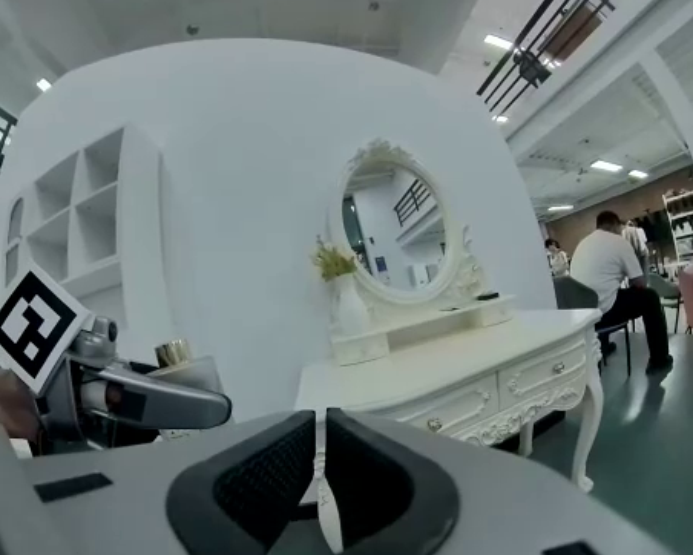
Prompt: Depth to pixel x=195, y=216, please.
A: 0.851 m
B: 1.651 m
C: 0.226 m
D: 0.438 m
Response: A: 0.851 m

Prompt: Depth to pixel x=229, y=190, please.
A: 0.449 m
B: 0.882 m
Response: B: 0.882 m

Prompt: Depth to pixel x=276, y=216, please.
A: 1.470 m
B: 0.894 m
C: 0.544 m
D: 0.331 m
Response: B: 0.894 m

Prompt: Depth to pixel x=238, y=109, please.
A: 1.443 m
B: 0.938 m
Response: B: 0.938 m

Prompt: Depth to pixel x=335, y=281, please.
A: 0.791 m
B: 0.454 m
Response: A: 0.791 m

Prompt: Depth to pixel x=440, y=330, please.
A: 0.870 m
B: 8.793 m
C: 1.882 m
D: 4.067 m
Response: A: 0.870 m

